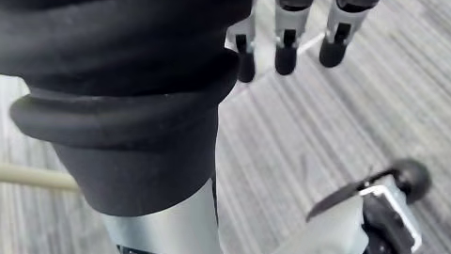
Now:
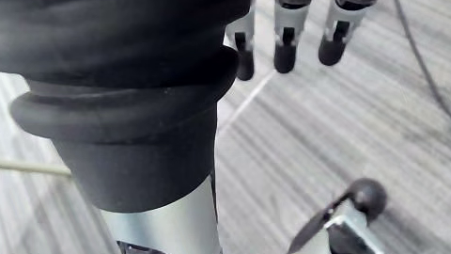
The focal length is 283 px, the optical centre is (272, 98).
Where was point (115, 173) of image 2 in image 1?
on the gripper
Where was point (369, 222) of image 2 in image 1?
[408, 203]
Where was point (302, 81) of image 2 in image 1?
[364, 42]
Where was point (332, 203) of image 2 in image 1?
[368, 177]
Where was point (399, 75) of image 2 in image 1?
out of view
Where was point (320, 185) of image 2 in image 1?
[358, 156]
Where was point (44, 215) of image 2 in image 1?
hidden
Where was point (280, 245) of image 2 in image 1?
[300, 205]
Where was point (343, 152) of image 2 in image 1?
[392, 128]
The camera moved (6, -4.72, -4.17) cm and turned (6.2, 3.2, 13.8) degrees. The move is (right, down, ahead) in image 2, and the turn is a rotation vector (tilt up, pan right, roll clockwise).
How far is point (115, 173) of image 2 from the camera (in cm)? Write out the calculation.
Match in image 1: it moves with the camera, so can't triangulate
Depth by eye ~ 6.0 cm
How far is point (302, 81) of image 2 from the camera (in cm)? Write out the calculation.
Match in image 1: (364, 42)
Lens distortion: small
Corrected for the turn = (364, 42) rotated by (-6.2, -3.2, -13.8) degrees = (334, 56)
Disparity in x = 334 - 302 = 32 px
Pixels from centre = 334 - 272 = 62 px
Depth = (focal length * move right - pixels from centre * move ahead) / disparity = (283 * 6 - 62 * (-4.17)) / 32 = (1698 - (-258.54)) / 32 = 1956.54 / 32 = 61.1 cm
